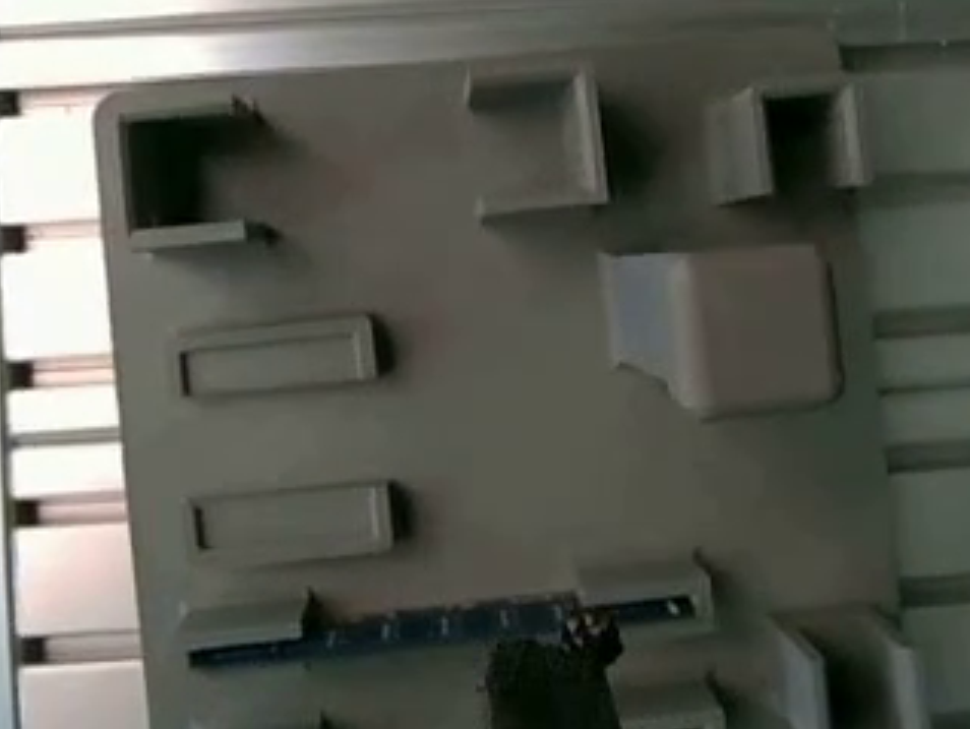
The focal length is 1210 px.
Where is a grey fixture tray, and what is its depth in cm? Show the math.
Position in the image: (529, 355)
Edge pixels: (127, 459), (874, 387)
Apparent span = √((874 - 127)² + (459 - 387)²) = 750 px
Actual span ≈ 21.5 cm
Depth = focal length × actual span / apparent span = 1210 × 21.5 / 750 = 34.7 cm
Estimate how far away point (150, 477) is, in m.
0.343
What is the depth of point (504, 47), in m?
0.355
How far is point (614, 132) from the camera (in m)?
0.349
